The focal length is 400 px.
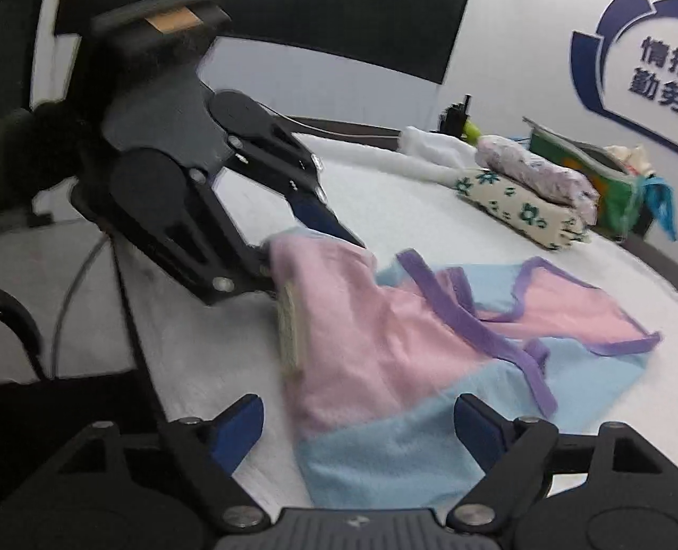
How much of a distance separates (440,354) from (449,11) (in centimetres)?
284.5

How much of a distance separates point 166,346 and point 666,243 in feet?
8.935

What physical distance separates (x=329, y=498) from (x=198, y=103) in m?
0.213

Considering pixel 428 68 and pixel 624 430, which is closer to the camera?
pixel 624 430

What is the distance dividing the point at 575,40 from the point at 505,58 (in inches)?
23.54

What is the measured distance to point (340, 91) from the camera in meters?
2.211

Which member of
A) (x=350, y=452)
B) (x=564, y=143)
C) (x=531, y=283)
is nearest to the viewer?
(x=350, y=452)

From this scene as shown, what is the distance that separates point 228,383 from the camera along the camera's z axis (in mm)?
177

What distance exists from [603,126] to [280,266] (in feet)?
9.263

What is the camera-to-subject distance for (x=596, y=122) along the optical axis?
7.058 ft

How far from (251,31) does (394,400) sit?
2.134 m

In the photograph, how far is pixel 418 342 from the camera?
187 millimetres

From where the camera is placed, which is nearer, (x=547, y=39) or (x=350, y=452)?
(x=350, y=452)

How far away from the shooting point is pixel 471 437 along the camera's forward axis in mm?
114

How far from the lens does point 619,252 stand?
0.536 m

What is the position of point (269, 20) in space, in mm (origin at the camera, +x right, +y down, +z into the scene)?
(-378, -1345, 1765)

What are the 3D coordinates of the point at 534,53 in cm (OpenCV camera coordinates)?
(141.3, -168.3, 236.5)

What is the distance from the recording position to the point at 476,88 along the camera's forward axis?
8.795 ft

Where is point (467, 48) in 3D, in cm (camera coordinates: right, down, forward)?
(90.6, -167.1, 244.9)

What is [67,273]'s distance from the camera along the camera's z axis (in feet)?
4.480

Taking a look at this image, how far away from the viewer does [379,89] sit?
2.335 m

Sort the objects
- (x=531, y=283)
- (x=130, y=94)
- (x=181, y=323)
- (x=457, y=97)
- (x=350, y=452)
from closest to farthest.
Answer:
(x=350, y=452), (x=130, y=94), (x=181, y=323), (x=531, y=283), (x=457, y=97)

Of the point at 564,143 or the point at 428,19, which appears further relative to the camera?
the point at 428,19
